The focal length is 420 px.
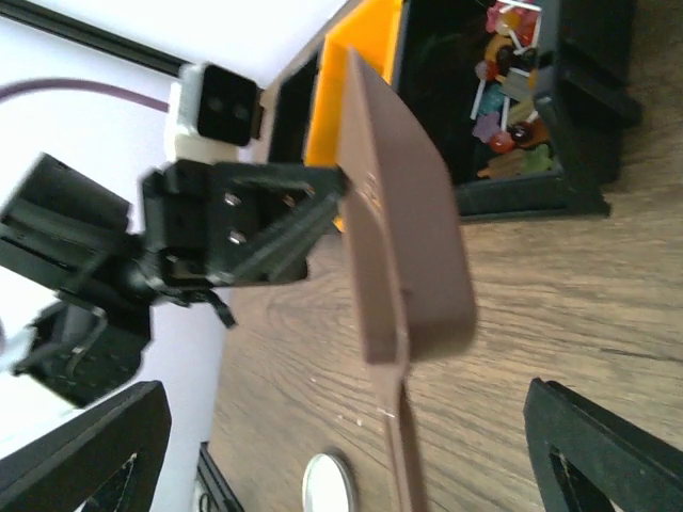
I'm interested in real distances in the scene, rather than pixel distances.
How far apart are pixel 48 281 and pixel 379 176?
9.88 inches

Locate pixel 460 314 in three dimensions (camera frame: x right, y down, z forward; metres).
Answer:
(0.030, 0.014, 0.102)

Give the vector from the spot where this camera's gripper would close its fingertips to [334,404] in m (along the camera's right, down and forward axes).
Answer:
(-0.006, 0.116, 0.324)

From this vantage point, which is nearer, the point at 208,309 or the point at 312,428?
the point at 312,428

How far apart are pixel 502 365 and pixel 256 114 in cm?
22.2

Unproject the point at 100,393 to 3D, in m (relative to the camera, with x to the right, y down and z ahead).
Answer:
(-0.174, 0.100, 0.301)

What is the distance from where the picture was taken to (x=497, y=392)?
0.849 feet

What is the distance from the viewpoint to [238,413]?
26.07 inches

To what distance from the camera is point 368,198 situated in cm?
17.8

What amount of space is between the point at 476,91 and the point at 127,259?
276 mm

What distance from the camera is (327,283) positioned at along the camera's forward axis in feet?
1.558

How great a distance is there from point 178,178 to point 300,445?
1.185ft

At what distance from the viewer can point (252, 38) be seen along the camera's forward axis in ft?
2.369

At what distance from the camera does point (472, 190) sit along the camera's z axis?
245mm

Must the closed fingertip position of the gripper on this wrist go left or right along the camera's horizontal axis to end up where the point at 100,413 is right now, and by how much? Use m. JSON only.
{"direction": "left", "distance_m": 0.045}

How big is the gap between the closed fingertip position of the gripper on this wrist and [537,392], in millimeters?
42

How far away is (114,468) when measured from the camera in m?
0.075

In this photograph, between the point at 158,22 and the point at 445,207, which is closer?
the point at 445,207

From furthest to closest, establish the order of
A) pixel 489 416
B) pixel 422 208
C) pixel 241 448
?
1. pixel 241 448
2. pixel 489 416
3. pixel 422 208

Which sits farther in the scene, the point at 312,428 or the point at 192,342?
the point at 192,342

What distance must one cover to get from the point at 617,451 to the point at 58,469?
0.085 metres

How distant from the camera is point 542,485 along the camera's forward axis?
0.088 meters

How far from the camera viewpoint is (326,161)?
38.7 centimetres

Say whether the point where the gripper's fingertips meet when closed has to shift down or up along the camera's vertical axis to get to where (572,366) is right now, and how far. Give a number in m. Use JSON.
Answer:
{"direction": "down", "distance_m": 0.025}

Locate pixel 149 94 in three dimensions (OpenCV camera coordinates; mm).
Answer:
(-367, -313, 800)

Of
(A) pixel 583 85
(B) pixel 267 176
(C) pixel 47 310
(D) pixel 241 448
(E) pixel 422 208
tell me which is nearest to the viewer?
(E) pixel 422 208

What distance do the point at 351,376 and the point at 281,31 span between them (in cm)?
58.1
